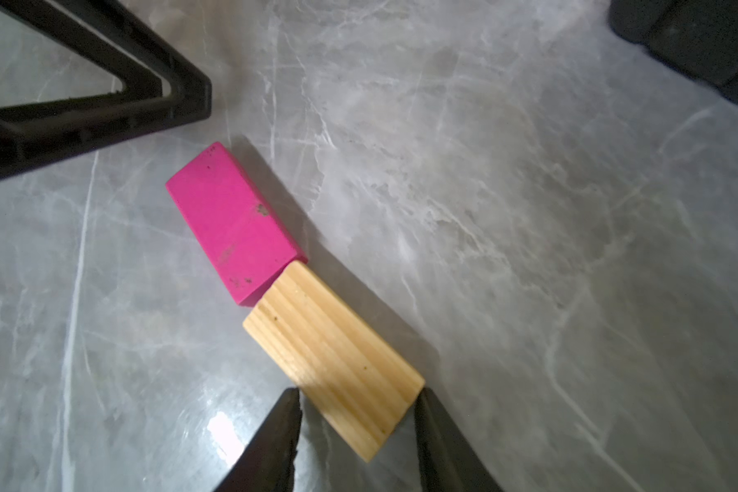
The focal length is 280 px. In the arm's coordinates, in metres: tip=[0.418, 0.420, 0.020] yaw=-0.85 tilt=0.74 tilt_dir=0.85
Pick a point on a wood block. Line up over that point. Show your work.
Wood block: pixel (353, 376)
Spot straight below the gripper: (359, 404)
Error right in the picture ≈ -0.001 m
Error up in the picture ≈ 0.010 m
Picture right, in the arm's axes = (cos(yaw), sin(yaw)) = (cos(-0.85), sin(-0.85)) = (0.660, -0.751)
Picture up, in the arm's axes = (-sin(yaw), cos(yaw)) = (0.751, 0.660)
Move = error right × picture right + error up × picture up = -0.001 × (0.660, -0.751) + 0.010 × (0.751, 0.660) = (0.007, 0.007) m
Target = tip + move = (0.418, 0.420) + (0.007, 0.007) = (0.425, 0.427) m
Length of the move = √(0.007² + 0.007²) = 0.010 m
Lined up already (within 0.02 m)? 0.010 < 0.02, so yes
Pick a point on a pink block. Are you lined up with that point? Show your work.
Pink block: pixel (249, 245)
Spot straight below the gripper: (359, 404)
Error right in the picture ≈ -0.040 m
Error up in the picture ≈ 0.051 m
Picture right, in the arm's axes = (cos(yaw), sin(yaw)) = (cos(-0.85), sin(-0.85)) = (0.660, -0.751)
Picture up, in the arm's axes = (-sin(yaw), cos(yaw)) = (0.751, 0.660)
Move = error right × picture right + error up × picture up = -0.040 × (0.660, -0.751) + 0.051 × (0.751, 0.660) = (0.012, 0.064) m
Target = tip + move = (0.418, 0.420) + (0.012, 0.064) = (0.430, 0.484) m
Length of the move = √(0.012² + 0.064²) = 0.065 m
Lined up (within 0.02 m)? 0.065 ≥ 0.02, so no
